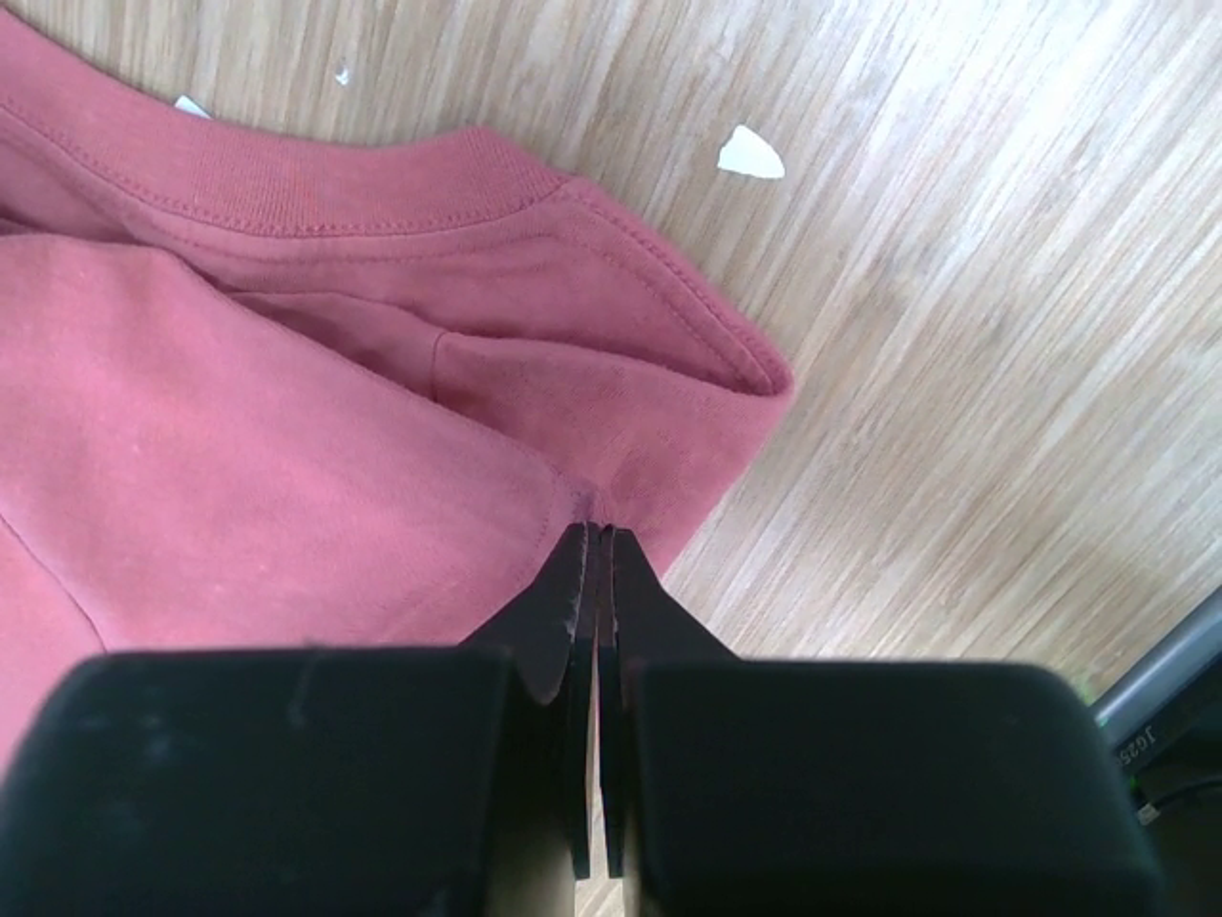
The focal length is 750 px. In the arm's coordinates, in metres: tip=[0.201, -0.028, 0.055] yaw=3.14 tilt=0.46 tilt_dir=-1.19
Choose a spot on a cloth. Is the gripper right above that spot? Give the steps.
Cloth: at (319, 383)
Spot straight below the gripper: (629, 467)
Gap right in the picture ≈ -0.073 m
Gap up in the picture ≈ 0.020 m
Picture right, in the arm's axes = (cos(yaw), sin(yaw)) = (cos(3.14), sin(3.14)) = (-1.000, 0.002)
Picture up, in the arm's axes = (-sin(yaw), cos(yaw)) = (-0.002, -1.000)
Move = gap right × picture right + gap up × picture up = -0.073 × (-1.000, 0.002) + 0.020 × (-0.002, -1.000) = (0.073, -0.020) m
Target = tip + move = (0.201, -0.028) + (0.073, -0.020) = (0.274, -0.048) m
Distance to move = √(0.073² + (-0.020)²) = 0.076 m
Lined up (within 0.02 m)? 0.076 ≥ 0.02, so no
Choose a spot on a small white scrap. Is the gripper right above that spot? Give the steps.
Small white scrap: at (749, 153)
Spot straight below the gripper: (629, 467)
Gap right in the picture ≈ 0.022 m
Gap up in the picture ≈ 0.071 m
Picture right, in the arm's axes = (cos(yaw), sin(yaw)) = (cos(3.14), sin(3.14)) = (-1.000, 0.002)
Picture up, in the arm's axes = (-sin(yaw), cos(yaw)) = (-0.002, -1.000)
Move = gap right × picture right + gap up × picture up = 0.022 × (-1.000, 0.002) + 0.071 × (-0.002, -1.000) = (-0.022, -0.071) m
Target = tip + move = (0.201, -0.028) + (-0.022, -0.071) = (0.179, -0.099) m
Distance to move = √((-0.022)² + (-0.071)²) = 0.074 m
Lined up (within 0.02 m)? 0.074 ≥ 0.02, so no
